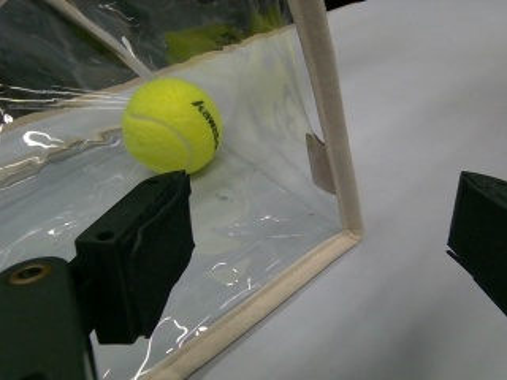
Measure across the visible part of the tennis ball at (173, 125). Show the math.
Real span ≈ 6.3 cm
Edges: (122, 123), (222, 127)
Span in the image = √((222 − 122)² + (127 − 123)²) = 100 px
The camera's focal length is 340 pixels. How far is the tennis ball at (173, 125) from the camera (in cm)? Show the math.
Depth = focal length × real span / span in the image = 340 × 6.3 / 100 = 21.4 cm
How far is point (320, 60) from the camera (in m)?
0.127
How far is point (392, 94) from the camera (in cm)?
32.3
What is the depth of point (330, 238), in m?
0.188
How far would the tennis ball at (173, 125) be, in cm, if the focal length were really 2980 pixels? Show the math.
Depth = focal length × real span / span in the image = 2980 × 6.3 / 100 = 187.7 cm
